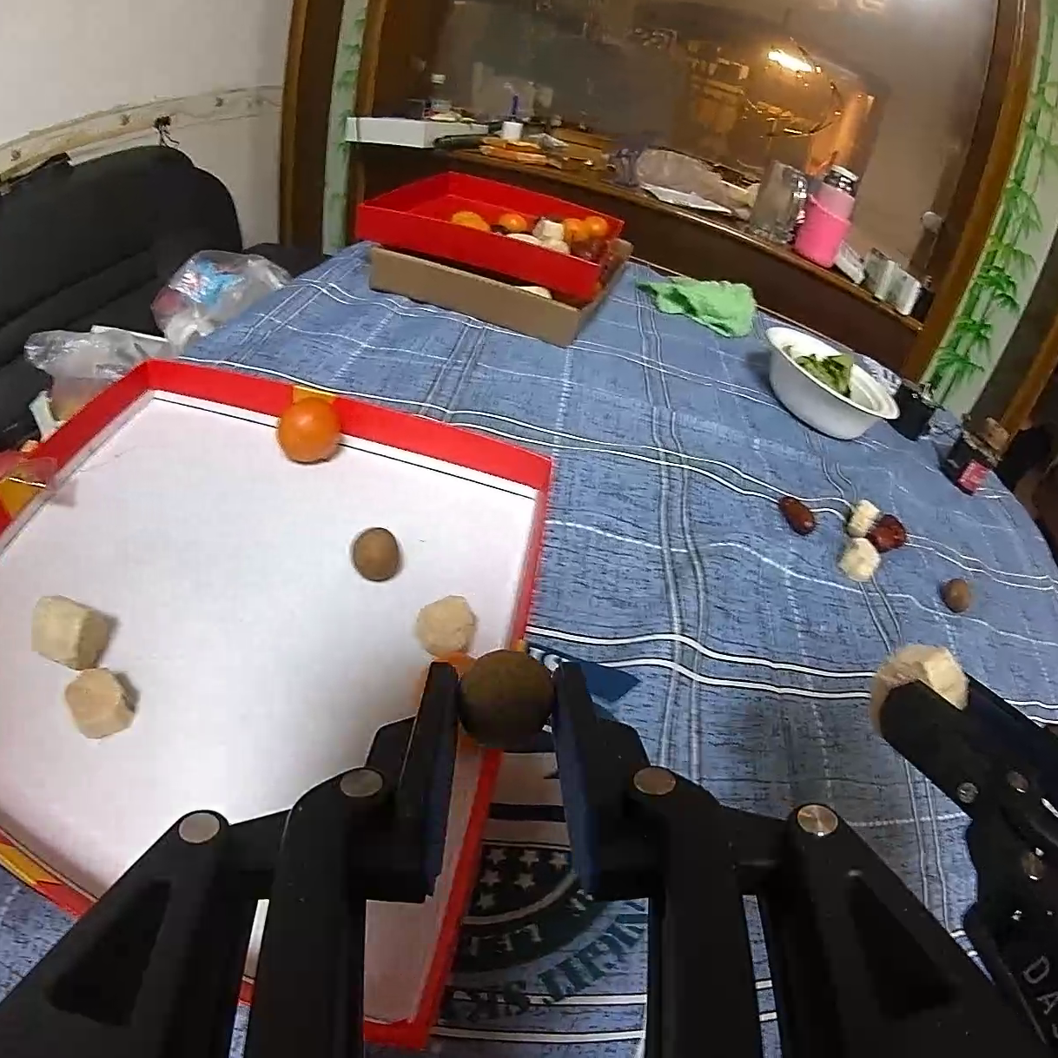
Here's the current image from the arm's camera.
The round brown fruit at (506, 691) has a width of 20 mm.
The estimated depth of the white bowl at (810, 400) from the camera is 407 mm.
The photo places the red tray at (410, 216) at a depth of 420 mm.
